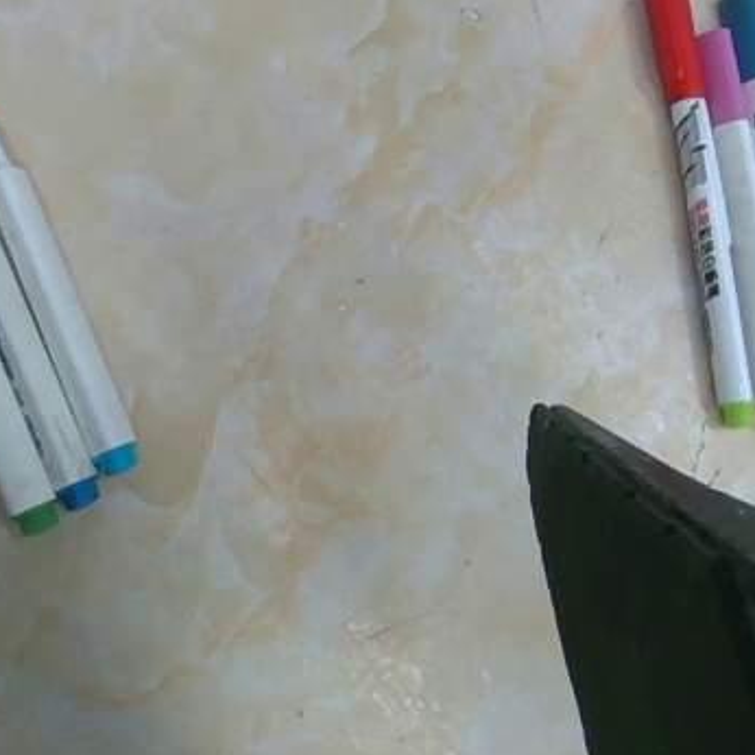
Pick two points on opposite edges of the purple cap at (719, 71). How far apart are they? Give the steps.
Physical size ≈ 2.9 cm
Endpoints: (709, 31), (732, 120)
Size in the image = √((732 - 709)² + (120 - 31)²) = 92 px
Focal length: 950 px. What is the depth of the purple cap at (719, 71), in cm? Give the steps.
Depth = focal length · physical size / size in the image = 950 · 2.9 / 92 = 29.9 cm
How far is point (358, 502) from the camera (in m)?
0.270
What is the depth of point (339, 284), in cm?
28.0
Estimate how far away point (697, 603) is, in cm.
9.2
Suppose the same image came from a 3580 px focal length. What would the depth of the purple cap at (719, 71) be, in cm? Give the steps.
Depth = focal length · physical size / size in the image = 3580 · 2.9 / 92 = 112.8 cm
